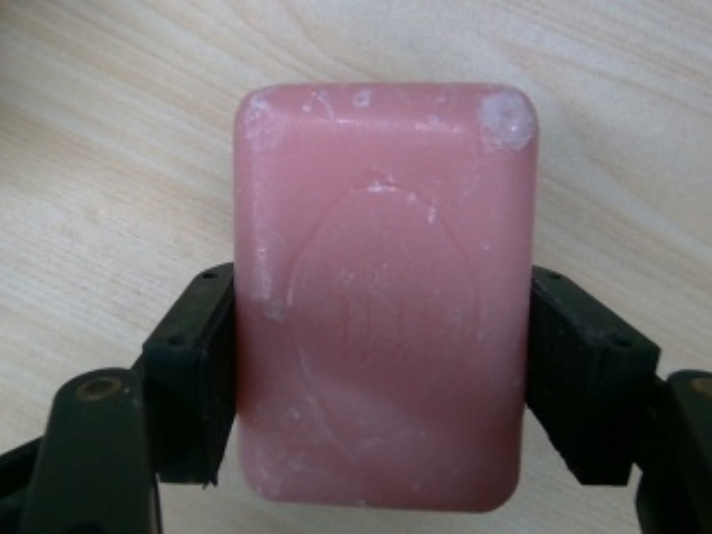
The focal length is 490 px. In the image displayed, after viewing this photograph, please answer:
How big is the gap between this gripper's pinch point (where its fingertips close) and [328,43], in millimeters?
70

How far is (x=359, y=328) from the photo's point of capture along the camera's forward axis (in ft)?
0.27

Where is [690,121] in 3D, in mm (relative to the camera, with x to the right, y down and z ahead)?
(86, -38, 128)

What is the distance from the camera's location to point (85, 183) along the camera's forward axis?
136 mm

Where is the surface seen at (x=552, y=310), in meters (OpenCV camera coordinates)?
(0.033, 0.007, 0.082)

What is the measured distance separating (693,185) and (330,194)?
0.11 metres

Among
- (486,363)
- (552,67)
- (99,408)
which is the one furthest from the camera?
(552,67)

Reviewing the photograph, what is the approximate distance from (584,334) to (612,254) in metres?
0.07

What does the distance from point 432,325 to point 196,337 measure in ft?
0.12

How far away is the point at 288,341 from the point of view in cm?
8.3

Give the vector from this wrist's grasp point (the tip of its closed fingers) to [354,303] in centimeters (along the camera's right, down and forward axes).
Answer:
(-0.4, 0.0, -3.1)

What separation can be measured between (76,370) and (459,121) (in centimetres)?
13.4

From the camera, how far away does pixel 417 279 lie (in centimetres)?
8.1

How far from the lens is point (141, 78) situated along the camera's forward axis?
0.434 feet

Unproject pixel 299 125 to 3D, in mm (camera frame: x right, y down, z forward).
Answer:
(-9, -23, 78)

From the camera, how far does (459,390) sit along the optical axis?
8.3cm

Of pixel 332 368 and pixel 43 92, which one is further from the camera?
pixel 43 92

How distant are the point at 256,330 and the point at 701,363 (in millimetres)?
124

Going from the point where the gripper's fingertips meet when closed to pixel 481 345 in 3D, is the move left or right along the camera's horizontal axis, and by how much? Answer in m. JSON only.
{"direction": "right", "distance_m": 0.018}

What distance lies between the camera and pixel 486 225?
3.13 inches

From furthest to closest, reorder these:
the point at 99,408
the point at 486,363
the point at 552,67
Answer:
the point at 552,67 → the point at 486,363 → the point at 99,408

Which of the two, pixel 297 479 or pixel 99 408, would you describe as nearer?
pixel 99 408

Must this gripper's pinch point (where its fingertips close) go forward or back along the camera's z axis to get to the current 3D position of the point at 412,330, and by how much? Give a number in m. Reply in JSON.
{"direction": "back", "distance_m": 0.031}

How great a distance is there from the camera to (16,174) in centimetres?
13.7

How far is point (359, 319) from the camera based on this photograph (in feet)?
0.27

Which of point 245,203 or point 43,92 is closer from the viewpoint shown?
point 245,203

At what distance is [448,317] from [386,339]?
11 mm
